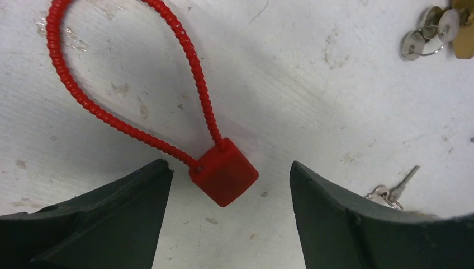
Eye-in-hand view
Forward gap along the tool axis between gripper tips and the brass padlock? Answer in inches. Answer in a sentence. Answer: To be level with the brass padlock, the gripper must still advance 3.0 inches.
Forward gap along the tool axis between gripper tips and the thin key at (397, 190)? Answer in inches. Answer in a sentence. Answer: To be level with the thin key at (397, 190), the gripper must still advance 1.0 inches.
Based on this wrist cam shot, is the thin key at (397, 190) left of where the TCP is now? (Y/N) Answer: N
